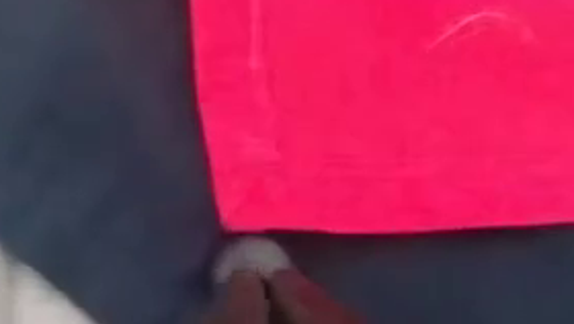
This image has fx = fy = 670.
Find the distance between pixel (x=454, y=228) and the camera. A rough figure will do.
About 0.13 m.
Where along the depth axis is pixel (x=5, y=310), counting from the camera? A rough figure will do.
About 0.11 m from the camera.
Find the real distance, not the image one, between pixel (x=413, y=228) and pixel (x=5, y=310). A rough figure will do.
Best guess: 0.07 m.
